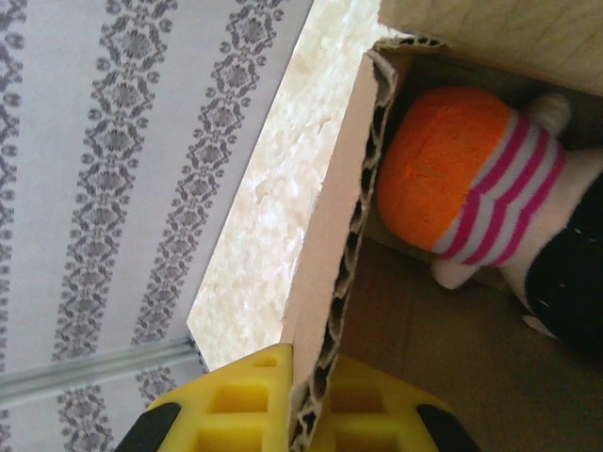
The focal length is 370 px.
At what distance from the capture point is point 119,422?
64.8cm

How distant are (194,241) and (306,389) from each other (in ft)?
2.014

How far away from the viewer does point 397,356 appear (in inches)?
7.06

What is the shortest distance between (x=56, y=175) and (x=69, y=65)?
0.454 feet

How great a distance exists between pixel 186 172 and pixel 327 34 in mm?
276

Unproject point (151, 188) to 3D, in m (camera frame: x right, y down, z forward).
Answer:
(-0.210, -0.059, 0.540)

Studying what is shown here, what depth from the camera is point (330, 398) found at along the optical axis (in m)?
0.071

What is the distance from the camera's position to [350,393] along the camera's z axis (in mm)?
72

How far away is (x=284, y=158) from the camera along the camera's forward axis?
0.536m

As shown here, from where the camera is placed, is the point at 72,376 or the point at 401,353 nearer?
the point at 401,353

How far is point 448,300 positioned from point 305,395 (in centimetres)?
17.8

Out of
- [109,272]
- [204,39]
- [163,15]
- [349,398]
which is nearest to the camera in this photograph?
[349,398]

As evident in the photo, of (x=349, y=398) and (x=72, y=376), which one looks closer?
(x=349, y=398)

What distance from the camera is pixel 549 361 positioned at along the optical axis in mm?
194

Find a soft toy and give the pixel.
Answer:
[452, 179]

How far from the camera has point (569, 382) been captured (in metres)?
0.185

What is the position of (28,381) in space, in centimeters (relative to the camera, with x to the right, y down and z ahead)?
(-45.2, 25.9, 62.1)

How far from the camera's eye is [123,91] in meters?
0.440
